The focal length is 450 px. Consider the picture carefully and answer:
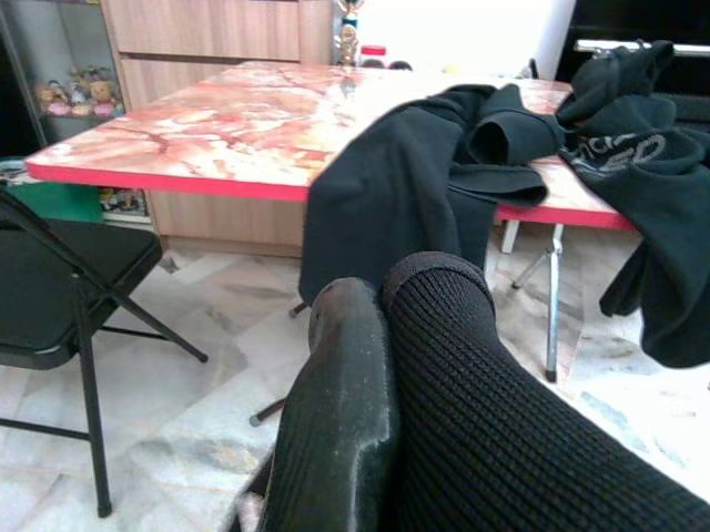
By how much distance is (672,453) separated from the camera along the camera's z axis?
1020 millimetres

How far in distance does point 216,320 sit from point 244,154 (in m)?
0.901

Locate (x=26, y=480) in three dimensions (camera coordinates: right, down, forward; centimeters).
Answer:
(-65.4, 42.3, 88.8)

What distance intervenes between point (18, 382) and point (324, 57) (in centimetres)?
128.7

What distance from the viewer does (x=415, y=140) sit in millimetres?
454

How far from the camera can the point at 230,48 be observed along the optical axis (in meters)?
1.215

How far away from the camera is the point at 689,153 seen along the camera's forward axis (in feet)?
1.440

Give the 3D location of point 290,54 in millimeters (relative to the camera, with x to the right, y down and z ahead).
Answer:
(-182, -572, 1212)

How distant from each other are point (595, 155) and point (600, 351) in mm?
964

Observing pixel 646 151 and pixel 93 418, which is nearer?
pixel 646 151

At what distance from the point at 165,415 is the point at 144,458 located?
108 millimetres

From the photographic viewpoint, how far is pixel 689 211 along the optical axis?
41.4cm

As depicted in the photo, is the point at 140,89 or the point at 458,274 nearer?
the point at 458,274

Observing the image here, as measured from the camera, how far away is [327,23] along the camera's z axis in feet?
4.990

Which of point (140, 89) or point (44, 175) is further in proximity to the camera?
point (140, 89)

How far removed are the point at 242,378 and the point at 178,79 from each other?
0.857 meters

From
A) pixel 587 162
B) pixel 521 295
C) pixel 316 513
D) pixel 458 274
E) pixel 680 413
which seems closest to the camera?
pixel 316 513

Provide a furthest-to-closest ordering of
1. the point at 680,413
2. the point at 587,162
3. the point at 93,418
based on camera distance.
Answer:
1. the point at 680,413
2. the point at 93,418
3. the point at 587,162

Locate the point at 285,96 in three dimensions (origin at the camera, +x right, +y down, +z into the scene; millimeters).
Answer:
(-124, -293, 776)

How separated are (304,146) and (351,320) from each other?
0.493 metres

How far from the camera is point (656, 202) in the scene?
424mm

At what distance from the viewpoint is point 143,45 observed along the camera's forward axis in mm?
1227

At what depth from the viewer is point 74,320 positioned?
0.703 m
